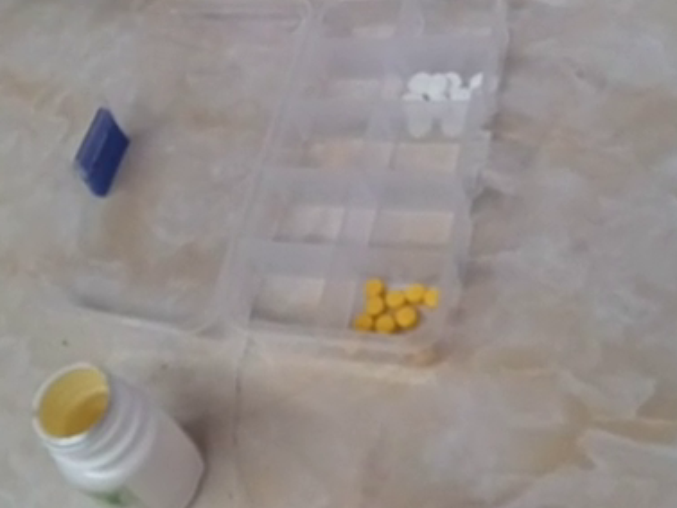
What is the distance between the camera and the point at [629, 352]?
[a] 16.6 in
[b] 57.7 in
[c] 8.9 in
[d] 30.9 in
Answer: [c]
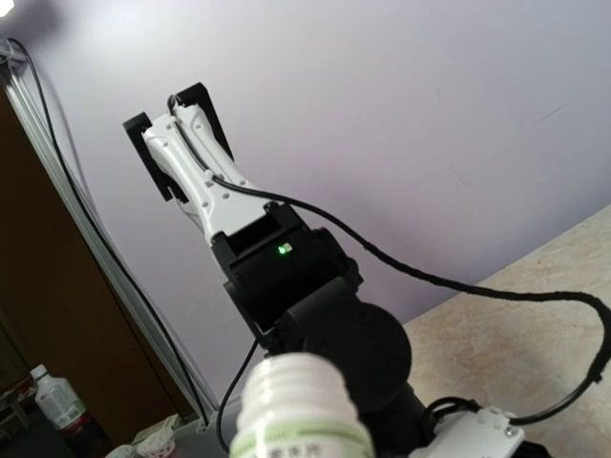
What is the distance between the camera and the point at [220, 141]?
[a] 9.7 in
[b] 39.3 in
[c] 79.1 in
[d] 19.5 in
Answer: [d]
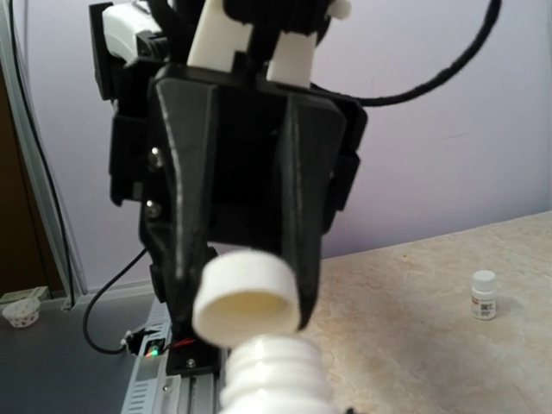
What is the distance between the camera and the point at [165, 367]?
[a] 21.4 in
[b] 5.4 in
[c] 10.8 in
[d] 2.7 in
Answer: [a]
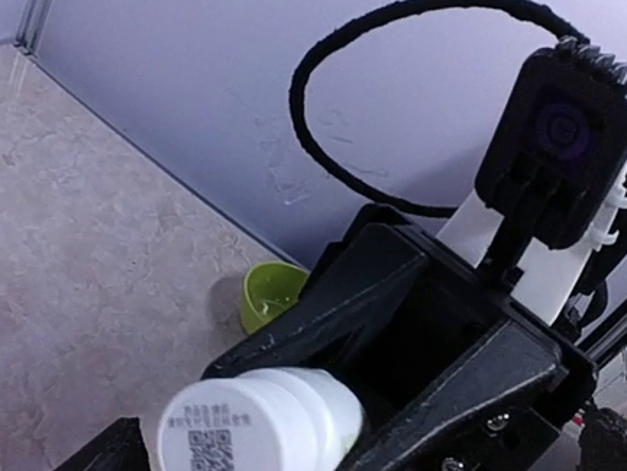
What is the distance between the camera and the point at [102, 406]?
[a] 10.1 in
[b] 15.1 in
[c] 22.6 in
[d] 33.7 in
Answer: [b]
